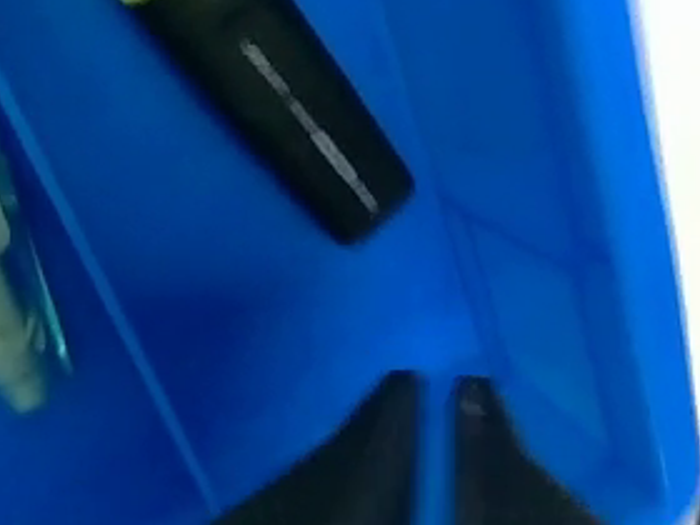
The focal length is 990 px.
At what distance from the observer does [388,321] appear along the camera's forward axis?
253 millimetres

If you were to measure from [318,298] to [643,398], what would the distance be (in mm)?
87

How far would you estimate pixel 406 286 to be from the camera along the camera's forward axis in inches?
9.88

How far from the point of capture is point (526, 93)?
0.18 meters

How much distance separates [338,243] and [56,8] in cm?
8.1

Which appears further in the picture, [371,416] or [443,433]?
[443,433]

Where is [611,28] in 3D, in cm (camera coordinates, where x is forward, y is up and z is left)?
(15.4, 3.7, -4.2)

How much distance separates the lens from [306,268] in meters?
0.24

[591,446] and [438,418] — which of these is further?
[438,418]

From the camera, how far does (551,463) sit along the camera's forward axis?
0.734 ft

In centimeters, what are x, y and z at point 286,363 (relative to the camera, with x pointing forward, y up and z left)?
(24.5, -2.5, 1.5)

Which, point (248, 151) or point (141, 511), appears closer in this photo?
point (248, 151)

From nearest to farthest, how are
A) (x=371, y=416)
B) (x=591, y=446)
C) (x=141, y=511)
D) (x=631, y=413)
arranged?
(x=371, y=416)
(x=631, y=413)
(x=591, y=446)
(x=141, y=511)

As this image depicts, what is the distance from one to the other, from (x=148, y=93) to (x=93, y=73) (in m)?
0.01

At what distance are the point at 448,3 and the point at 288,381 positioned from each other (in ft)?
0.34

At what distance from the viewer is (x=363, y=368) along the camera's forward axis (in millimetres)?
254

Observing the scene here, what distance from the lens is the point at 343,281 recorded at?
0.800 feet

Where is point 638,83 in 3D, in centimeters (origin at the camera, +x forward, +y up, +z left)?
(16.0, 3.0, -4.8)

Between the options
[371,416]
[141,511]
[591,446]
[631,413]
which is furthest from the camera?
[141,511]

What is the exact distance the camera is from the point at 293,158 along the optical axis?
21.3cm

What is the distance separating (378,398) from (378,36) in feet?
0.38

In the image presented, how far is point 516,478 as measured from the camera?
9.8 centimetres

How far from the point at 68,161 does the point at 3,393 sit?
5.1cm
